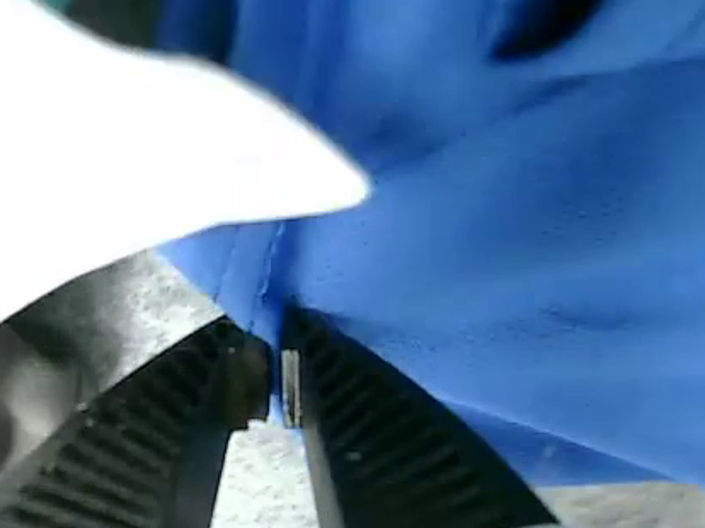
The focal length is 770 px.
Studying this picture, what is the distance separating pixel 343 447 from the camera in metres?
0.097

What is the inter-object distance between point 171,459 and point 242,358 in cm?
2.8

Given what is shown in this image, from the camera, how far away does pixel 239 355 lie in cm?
11.9

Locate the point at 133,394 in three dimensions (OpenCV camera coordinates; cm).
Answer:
(-2.9, 1.7, 10.4)

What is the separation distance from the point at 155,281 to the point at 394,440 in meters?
0.049

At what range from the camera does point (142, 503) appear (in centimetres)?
8.6

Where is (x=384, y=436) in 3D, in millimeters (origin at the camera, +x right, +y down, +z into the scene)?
(4, 21, 99)

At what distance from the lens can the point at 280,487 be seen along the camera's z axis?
159 mm

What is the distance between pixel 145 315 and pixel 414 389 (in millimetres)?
49

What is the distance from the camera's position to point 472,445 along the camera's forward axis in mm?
98

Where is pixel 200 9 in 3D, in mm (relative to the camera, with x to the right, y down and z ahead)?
(-19, -32, 94)

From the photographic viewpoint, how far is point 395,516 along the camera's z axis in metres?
0.087

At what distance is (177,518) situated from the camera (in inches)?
3.59

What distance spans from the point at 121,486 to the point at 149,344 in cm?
4.8

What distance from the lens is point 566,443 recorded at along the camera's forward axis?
0.157 metres

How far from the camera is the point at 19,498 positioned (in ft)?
0.283
